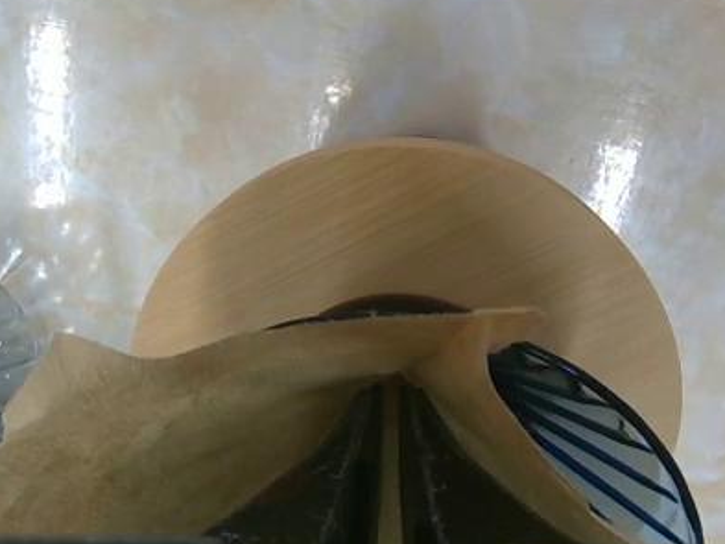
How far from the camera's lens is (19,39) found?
0.280 m

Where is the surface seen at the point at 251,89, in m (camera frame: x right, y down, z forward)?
(-0.041, -0.068, 0.278)

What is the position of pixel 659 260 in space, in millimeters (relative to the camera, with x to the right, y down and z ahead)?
(120, -4, 284)

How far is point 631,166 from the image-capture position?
0.897 ft

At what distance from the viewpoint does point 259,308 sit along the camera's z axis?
0.493 ft

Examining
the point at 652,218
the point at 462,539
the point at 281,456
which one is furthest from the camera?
the point at 652,218

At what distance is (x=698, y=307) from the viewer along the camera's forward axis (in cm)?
28.9

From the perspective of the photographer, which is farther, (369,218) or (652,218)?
(652,218)

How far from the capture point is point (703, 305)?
289 mm

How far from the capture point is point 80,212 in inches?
11.84

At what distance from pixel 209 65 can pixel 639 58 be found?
6.25 inches

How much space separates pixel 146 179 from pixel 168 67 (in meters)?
0.045

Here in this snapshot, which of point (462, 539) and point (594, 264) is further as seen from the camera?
point (594, 264)

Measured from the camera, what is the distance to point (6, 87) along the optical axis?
287mm

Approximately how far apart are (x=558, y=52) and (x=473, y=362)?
0.180m

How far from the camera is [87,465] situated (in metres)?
0.100

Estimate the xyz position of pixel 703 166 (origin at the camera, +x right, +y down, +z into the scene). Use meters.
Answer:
(0.131, -0.040, 0.271)

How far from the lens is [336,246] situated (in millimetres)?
145

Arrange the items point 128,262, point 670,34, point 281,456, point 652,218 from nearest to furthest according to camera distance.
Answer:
point 281,456 < point 670,34 < point 652,218 < point 128,262

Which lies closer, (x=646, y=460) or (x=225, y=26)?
(x=646, y=460)

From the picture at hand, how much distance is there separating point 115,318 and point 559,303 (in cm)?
22.5

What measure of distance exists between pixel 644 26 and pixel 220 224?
0.187 meters

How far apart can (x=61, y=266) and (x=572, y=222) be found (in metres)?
0.237
